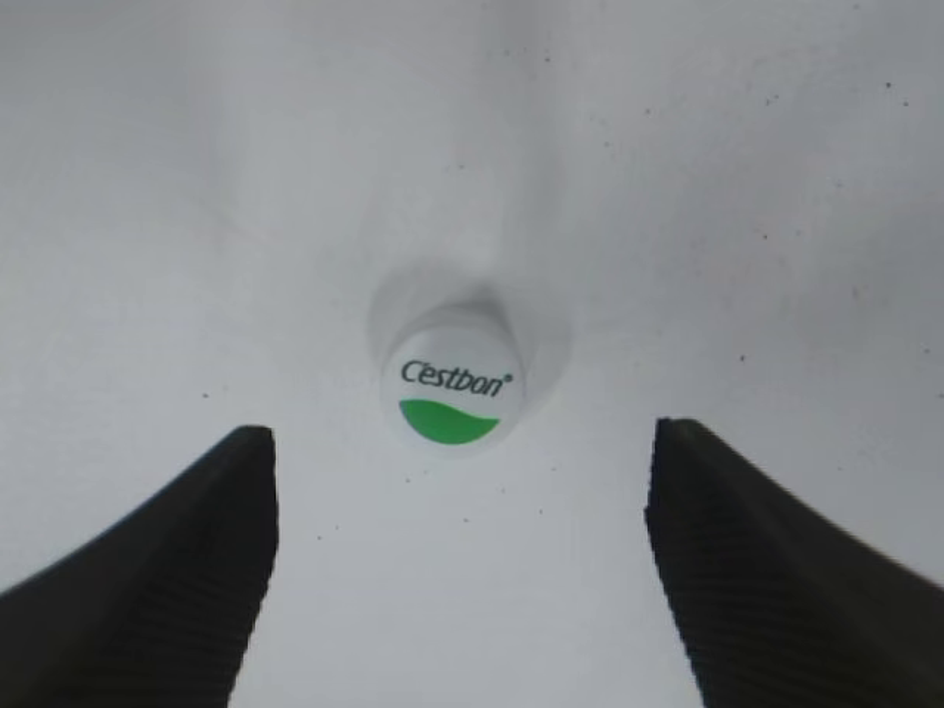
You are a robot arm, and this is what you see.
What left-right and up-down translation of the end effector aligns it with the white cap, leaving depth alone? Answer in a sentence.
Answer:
Go 0.2 centimetres to the left and 0.3 centimetres up.
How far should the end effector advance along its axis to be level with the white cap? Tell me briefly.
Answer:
Around 3.1 centimetres forward.
